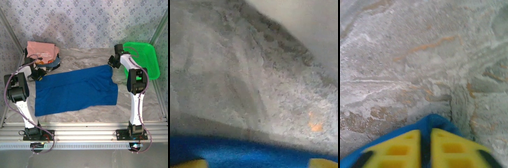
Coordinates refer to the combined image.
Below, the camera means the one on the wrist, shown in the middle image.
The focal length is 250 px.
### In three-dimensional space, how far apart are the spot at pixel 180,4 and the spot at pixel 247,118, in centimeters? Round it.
5

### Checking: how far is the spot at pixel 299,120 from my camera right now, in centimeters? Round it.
11

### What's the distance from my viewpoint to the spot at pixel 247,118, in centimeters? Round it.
10

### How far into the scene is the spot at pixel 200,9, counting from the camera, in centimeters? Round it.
8

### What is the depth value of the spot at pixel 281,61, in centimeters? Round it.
10

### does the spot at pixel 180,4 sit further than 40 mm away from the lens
yes

